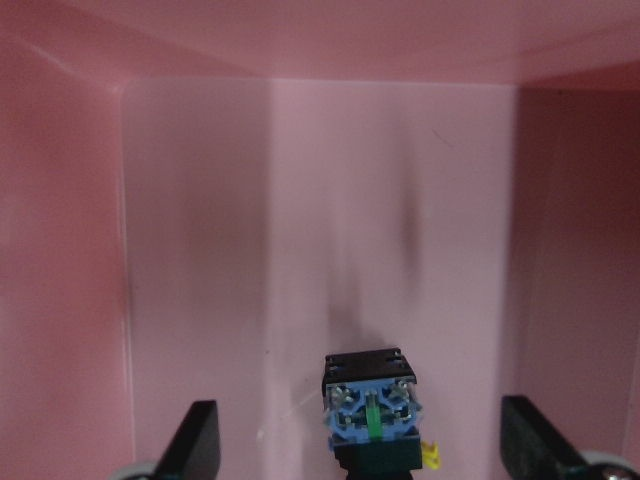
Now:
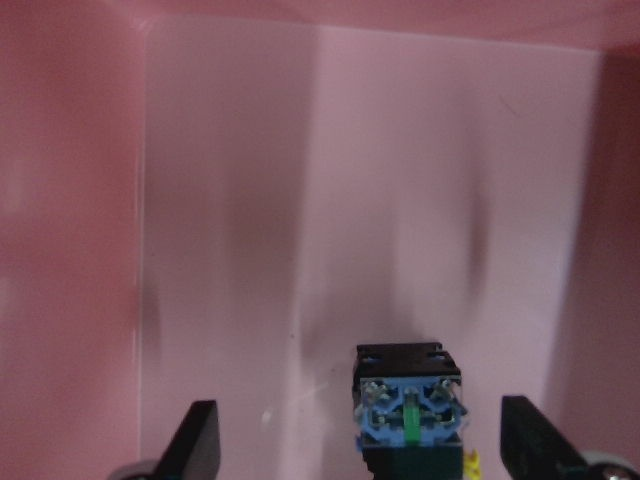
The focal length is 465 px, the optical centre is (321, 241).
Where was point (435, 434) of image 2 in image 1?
[395, 429]
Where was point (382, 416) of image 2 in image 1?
[348, 417]
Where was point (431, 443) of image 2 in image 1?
[392, 437]
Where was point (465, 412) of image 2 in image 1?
[420, 408]
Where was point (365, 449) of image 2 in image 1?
[335, 447]
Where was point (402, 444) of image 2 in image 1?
[367, 440]
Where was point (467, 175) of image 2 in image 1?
[410, 199]
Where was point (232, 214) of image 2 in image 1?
[206, 247]
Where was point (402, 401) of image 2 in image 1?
[364, 402]
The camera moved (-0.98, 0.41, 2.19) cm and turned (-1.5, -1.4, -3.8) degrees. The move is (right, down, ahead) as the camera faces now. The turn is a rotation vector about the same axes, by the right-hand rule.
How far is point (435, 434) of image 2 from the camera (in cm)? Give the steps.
Match in image 1: (395, 429)
Lens distortion: small
With the camera's turn undone = (395, 429) rotated by (1.5, 1.4, 3.8) degrees = (394, 420)
Disparity in x = 394 − 435 = -41 px
Pixels from centre = 394 − 321 = 73 px
Depth = (focal length × move right − pixels from centre × move ahead) / disparity = (465 × (-0.98) − 73 × 2.19) / (-41) = (-455.7 − 159.87) / (-41) = -615.57 / (-41) = 15.0 cm
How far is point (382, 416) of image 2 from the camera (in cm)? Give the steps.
Match in image 1: (348, 417)
Lens distortion: small
With the camera's turn undone = (348, 417) rotated by (1.5, 1.4, 3.8) degrees = (348, 405)
Disparity in x = 348 − 382 = -34 px
Pixels from centre = 348 − 321 = 27 px
Depth = (focal length × move right − pixels from centre × move ahead) / disparity = (465 × (-0.98) − 27 × 2.19) / (-34) = (-455.7 − 59.13) / (-34) = -514.83 / (-34) = 15.1 cm
